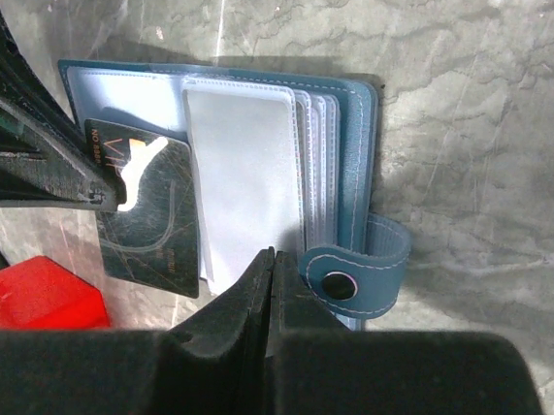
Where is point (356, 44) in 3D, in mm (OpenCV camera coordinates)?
(23, -47, 120)

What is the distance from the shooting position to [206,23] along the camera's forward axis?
15.6cm

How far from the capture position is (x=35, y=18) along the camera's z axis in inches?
9.41

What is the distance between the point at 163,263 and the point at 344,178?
0.111 meters

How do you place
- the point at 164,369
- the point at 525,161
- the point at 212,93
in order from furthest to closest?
the point at 212,93, the point at 525,161, the point at 164,369

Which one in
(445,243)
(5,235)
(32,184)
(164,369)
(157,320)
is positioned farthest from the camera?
(5,235)

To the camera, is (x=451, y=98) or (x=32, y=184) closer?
(x=451, y=98)

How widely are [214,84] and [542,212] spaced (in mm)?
107

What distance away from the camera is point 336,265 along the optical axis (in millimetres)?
115

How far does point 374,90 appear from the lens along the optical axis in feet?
0.392

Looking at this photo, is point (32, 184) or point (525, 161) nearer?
point (525, 161)

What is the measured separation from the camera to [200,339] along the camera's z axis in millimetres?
72

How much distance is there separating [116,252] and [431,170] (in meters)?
0.164

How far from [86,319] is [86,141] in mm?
168

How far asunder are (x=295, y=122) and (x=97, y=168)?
106 mm

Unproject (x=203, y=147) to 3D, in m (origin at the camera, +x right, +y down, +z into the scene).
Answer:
(-0.028, -0.023, 0.160)

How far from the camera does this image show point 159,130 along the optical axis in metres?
0.173

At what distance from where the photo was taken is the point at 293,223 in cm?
14.4

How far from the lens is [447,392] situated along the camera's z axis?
0.098 feet

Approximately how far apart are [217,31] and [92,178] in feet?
0.285

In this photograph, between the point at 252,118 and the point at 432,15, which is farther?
the point at 252,118

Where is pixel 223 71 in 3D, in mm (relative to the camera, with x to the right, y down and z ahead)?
(-19, -49, 153)

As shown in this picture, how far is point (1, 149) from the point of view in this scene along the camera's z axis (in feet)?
0.597
